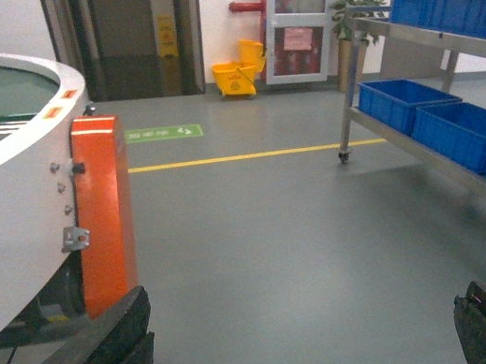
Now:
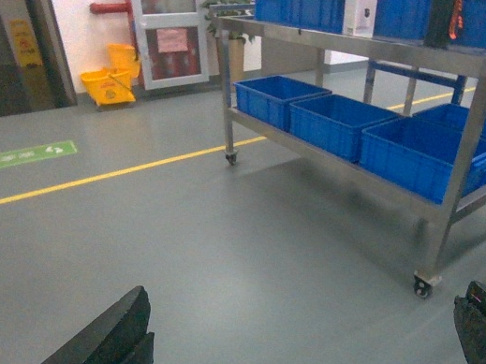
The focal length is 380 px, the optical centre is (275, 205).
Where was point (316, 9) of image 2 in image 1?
[462, 13]
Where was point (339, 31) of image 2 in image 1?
[485, 36]
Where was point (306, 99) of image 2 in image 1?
[434, 105]
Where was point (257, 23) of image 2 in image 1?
[393, 25]
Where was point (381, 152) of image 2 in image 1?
out of view
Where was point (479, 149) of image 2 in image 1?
out of view
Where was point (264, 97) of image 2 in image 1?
[389, 99]
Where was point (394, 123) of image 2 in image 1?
out of view
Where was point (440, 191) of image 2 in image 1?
out of view
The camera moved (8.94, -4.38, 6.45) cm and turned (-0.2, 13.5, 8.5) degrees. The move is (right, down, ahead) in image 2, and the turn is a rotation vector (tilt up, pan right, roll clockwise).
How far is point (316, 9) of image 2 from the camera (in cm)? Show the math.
Same point in image 1: (462, 13)
Lens distortion: small
Corrected for the turn = (462, 13) rotated by (0.2, -13.5, -8.5) degrees = (334, 8)
Disparity in x = 334 − 316 = 18 px
Pixels from centre = 334 − 275 = 59 px
Depth = (focal length × move right − pixels from centre × move ahead) / disparity = (380 × 8.94 − 59 × 6.45) / 18 = (3397.2 − 380.55) / 18 = 3016.65 / 18 = 167.6 cm
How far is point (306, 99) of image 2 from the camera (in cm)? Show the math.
Same point in image 1: (434, 105)
Lens distortion: small
Corrected for the turn = (434, 105) rotated by (0.2, -13.5, -8.5) degrees = (322, 95)
Disparity in x = 322 − 306 = 16 px
Pixels from centre = 322 − 275 = 47 px
Depth = (focal length × move right − pixels from centre × move ahead) / disparity = (380 × 8.94 − 47 × 6.45) / 16 = (3397.2 − 303.15) / 16 = 3094.05 / 16 = 193.4 cm
